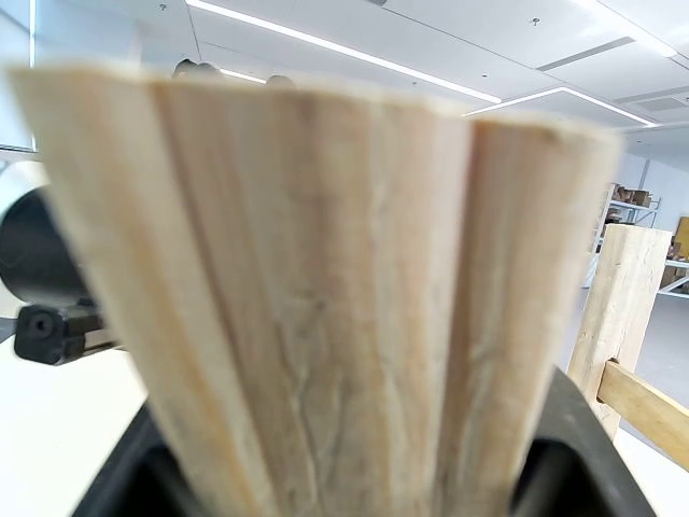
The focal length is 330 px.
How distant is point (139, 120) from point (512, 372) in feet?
0.196

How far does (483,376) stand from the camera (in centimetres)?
5.0

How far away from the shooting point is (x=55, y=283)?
108 mm

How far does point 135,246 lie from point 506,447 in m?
0.063

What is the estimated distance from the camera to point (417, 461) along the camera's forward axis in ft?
0.180

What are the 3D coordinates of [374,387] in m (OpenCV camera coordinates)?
(0.003, 0.017, 0.049)

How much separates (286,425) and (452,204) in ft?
0.136

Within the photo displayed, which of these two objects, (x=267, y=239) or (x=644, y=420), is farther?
(x=644, y=420)

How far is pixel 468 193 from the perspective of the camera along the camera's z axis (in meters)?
0.043

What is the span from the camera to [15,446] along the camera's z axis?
27.5cm

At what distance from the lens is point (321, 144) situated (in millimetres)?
39

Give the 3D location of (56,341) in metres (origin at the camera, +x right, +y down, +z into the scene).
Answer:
(-0.103, 0.023, 0.112)

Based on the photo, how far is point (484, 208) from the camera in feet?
0.141

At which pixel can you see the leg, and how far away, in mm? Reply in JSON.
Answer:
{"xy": [313, 291], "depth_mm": 45}

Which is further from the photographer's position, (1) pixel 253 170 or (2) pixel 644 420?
(2) pixel 644 420

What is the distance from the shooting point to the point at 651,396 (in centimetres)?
27.6

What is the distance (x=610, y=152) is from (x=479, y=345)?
0.030 metres
